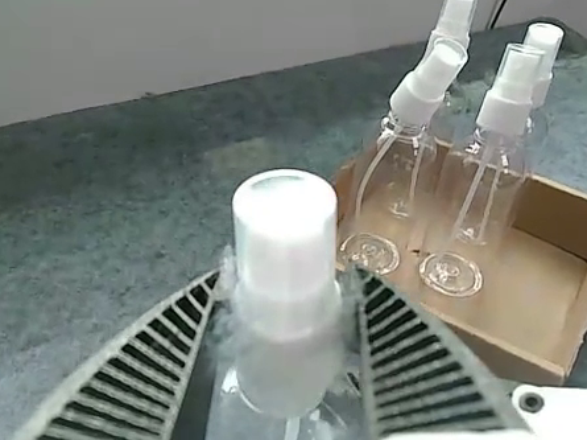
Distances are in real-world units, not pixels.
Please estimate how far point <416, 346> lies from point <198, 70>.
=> about 474 mm
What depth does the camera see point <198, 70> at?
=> about 534 mm
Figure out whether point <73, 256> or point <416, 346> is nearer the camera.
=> point <416, 346>
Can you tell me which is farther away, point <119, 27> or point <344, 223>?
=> point <119, 27>
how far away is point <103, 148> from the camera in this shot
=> about 442 mm
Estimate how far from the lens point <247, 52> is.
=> about 554 mm
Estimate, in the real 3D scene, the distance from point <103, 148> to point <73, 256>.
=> about 116 mm
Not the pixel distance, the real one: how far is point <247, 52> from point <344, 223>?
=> about 240 mm
